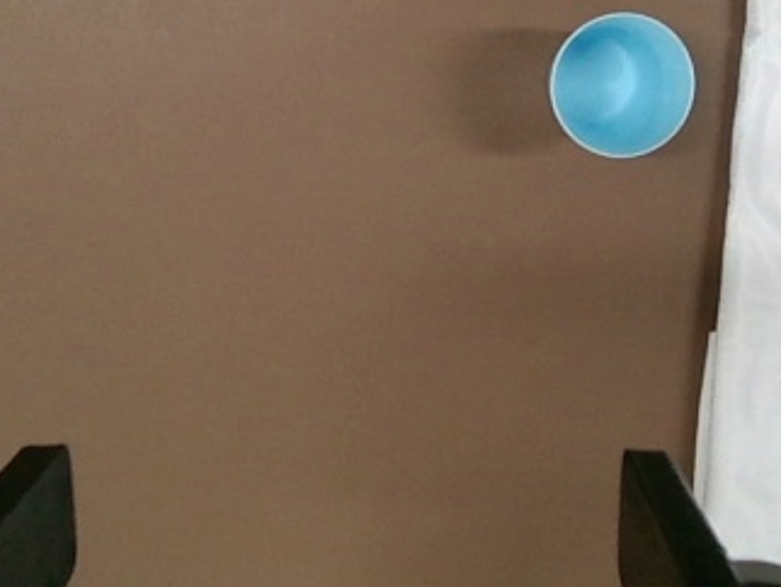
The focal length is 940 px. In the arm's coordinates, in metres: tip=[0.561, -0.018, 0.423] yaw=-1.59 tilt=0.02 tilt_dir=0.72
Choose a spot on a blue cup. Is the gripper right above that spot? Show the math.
Blue cup: at (622, 78)
Spot straight below the gripper: (398, 204)
Gap right in the image: about 0.138 m
Gap up in the image: about 0.077 m
Image right, in the arm's axes = (cos(yaw), sin(yaw)) = (cos(-1.59), sin(-1.59)) = (-0.019, -1.000)
Image up, in the arm's axes = (-sin(yaw), cos(yaw)) = (1.000, -0.019)
Move = gap right * image right + gap up * image up = 0.138 * (-0.019, -1.000) + 0.077 * (1.000, -0.019) = (0.074, -0.139) m
Target = tip + move = (0.561, -0.018) + (0.074, -0.139) = (0.635, -0.157) m
Length of the move = sqrt(0.074^2 + (-0.139)^2) = 0.157 m
Lined up (within 0.02 m)? 0.157 >= 0.02, so no
